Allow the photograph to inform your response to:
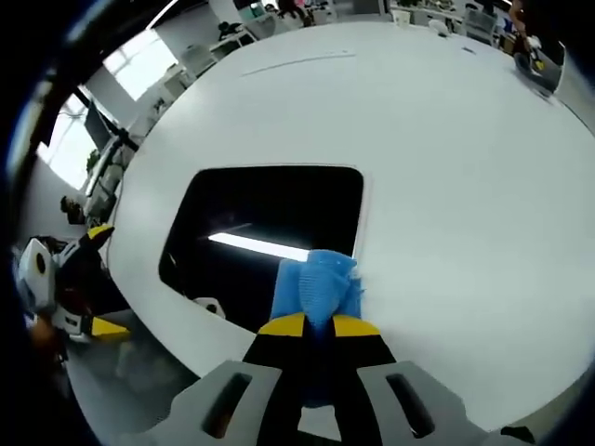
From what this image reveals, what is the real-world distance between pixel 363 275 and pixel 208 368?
0.176 m

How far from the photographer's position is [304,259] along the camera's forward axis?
0.151 m

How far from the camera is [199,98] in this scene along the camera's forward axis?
0.435m

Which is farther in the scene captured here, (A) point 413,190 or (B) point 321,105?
(B) point 321,105

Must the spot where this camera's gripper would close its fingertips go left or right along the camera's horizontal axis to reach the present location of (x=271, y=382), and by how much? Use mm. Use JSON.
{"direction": "left", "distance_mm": 23}

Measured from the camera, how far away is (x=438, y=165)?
0.502 feet

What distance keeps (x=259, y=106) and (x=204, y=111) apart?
190 millimetres

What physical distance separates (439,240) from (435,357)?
0.093m

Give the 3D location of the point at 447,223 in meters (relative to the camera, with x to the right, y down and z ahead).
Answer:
(0.116, -0.004, 0.133)

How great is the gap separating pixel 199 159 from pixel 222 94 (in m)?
0.248

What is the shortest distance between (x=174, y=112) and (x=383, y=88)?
26.03 inches

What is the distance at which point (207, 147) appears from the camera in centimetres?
27.1

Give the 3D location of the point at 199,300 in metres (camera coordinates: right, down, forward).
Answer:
(-0.109, 0.073, 0.165)

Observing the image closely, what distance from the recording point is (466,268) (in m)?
0.115

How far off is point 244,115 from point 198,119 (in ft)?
0.553

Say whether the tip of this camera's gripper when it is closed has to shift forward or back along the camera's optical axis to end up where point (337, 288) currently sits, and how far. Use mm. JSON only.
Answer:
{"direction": "back", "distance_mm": 18}

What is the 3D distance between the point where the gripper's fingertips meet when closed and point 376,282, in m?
0.043

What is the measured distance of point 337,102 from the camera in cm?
22.5

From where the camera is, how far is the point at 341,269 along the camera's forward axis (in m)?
0.117

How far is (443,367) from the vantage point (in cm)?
9.2

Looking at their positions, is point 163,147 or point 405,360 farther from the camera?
point 163,147

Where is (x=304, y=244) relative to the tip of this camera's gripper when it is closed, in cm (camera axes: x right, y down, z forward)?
(-1.4, -4.2, 2.8)

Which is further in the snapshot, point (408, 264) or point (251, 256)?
point (251, 256)

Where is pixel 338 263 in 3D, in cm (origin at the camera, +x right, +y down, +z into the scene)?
(1.9, 2.2, 11.8)

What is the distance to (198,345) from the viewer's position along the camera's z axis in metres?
0.152

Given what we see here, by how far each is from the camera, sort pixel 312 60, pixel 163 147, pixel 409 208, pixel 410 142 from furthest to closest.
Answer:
pixel 163 147, pixel 312 60, pixel 410 142, pixel 409 208

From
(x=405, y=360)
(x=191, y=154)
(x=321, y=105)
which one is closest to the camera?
(x=405, y=360)
